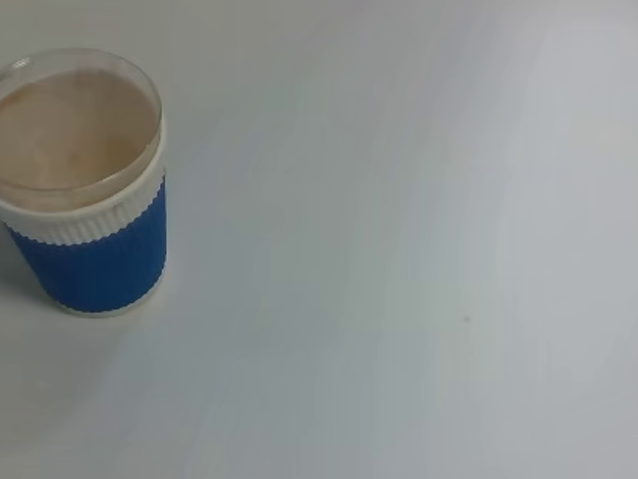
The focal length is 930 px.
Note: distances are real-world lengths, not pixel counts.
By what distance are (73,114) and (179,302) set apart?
0.301ft

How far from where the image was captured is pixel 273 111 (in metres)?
0.476

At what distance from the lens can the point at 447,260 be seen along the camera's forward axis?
419mm

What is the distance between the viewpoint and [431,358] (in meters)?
0.387

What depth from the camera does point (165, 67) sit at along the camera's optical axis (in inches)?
19.49

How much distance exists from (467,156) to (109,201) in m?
0.199

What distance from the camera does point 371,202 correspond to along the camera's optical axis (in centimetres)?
43.9

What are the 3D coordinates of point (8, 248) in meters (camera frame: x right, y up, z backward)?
(-0.140, -0.004, -0.416)

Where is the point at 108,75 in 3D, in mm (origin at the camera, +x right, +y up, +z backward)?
(-82, 64, -363)

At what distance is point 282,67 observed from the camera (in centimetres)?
49.7

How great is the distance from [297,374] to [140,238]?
0.276 feet

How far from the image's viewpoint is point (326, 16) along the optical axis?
52.4 cm

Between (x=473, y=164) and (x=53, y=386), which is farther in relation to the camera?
(x=473, y=164)

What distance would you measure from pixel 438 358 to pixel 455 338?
1.3cm

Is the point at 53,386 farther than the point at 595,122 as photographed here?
No

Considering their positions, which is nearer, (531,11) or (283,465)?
(283,465)

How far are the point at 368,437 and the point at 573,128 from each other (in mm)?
202

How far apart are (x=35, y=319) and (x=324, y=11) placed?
24.3 cm

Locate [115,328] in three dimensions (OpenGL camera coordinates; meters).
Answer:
(-0.086, -0.038, -0.391)

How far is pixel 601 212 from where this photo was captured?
440 millimetres

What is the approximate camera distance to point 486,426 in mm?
368
